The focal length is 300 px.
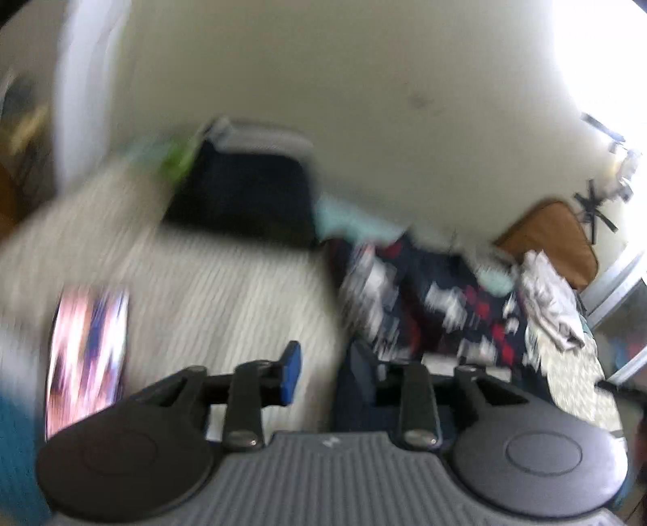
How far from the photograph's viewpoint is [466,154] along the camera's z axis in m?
0.463

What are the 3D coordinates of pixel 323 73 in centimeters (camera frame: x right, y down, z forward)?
(-1.3, -30.5, 39.2)

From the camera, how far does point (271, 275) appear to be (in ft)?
0.996

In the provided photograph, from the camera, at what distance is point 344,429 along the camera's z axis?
207mm

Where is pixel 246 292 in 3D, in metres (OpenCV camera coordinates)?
(-0.080, 0.020, 0.275)

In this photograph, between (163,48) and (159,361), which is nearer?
(159,361)

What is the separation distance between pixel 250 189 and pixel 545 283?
0.556m

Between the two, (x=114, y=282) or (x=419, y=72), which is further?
(x=419, y=72)

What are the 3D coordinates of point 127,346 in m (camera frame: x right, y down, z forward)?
(-0.159, 0.058, 0.189)

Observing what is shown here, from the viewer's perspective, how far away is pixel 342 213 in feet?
1.484

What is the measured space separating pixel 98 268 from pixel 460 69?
0.549 meters

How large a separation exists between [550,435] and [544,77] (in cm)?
57.2

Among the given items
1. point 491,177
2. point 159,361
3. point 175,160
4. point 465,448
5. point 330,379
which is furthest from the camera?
point 491,177

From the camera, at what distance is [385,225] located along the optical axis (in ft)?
1.558

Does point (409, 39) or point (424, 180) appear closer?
point (409, 39)

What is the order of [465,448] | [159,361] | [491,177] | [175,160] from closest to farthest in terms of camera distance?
1. [465,448]
2. [159,361]
3. [175,160]
4. [491,177]

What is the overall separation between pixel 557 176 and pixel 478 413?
62.1 cm

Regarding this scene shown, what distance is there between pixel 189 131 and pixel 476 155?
513mm

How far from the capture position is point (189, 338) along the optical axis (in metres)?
0.217

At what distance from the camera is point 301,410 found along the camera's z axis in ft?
0.707

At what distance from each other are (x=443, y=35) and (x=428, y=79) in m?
0.084

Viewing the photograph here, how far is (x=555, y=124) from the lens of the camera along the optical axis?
39.0cm

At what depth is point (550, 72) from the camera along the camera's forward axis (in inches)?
12.86
